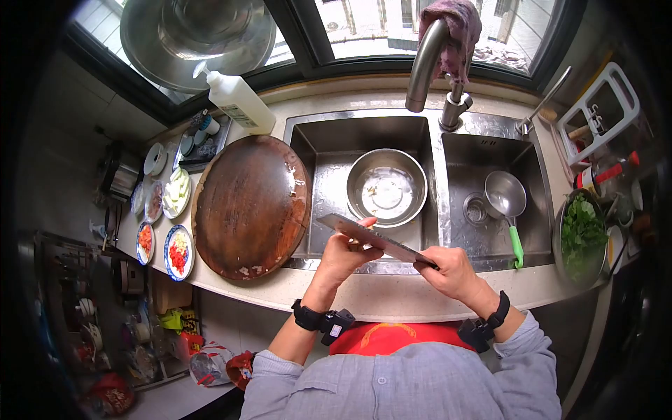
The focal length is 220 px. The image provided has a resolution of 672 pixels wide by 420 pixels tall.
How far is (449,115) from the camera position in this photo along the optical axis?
0.438 m

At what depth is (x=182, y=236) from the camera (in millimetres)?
561

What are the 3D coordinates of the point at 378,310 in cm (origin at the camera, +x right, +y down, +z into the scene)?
(7.3, 21.3, 41.2)

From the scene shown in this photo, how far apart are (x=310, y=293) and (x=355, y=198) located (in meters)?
0.375

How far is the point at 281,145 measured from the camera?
1.656ft

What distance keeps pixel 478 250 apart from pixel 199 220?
2.713 feet

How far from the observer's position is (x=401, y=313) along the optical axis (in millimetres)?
399

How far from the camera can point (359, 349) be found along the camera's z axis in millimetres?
326

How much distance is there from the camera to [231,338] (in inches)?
52.19

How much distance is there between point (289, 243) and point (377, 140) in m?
0.466

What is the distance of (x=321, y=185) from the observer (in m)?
0.710

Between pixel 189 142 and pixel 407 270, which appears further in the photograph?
pixel 189 142

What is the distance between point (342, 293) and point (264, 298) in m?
0.199

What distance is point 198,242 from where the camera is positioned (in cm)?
49.7

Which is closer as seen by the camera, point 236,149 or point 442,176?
point 442,176

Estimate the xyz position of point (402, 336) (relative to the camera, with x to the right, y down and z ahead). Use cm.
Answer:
(10.5, 22.7, 32.2)

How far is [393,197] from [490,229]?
13.28 inches

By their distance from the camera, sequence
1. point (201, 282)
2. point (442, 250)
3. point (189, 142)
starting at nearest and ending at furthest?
point (442, 250) → point (201, 282) → point (189, 142)

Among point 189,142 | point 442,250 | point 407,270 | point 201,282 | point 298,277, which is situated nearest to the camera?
point 442,250

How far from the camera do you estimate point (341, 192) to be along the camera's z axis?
691mm

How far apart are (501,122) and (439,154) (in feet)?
0.809

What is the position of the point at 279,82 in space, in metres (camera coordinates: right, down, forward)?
(-0.201, -0.394, 0.565)

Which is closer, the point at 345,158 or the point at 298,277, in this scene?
the point at 298,277
